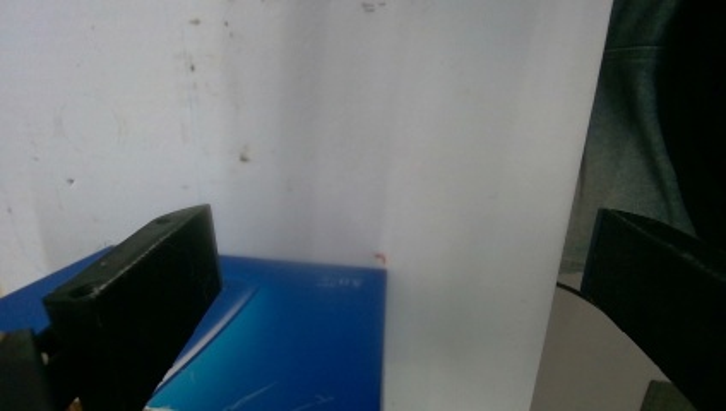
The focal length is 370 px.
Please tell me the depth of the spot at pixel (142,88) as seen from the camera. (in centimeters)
28.1 cm.
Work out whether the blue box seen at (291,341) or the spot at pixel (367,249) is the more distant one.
The spot at pixel (367,249).
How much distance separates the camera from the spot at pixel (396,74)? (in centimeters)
26.5 cm.
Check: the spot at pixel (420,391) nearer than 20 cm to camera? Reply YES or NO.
NO.
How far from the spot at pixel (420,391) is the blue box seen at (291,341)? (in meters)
0.187 m.
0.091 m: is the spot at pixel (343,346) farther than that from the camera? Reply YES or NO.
YES.
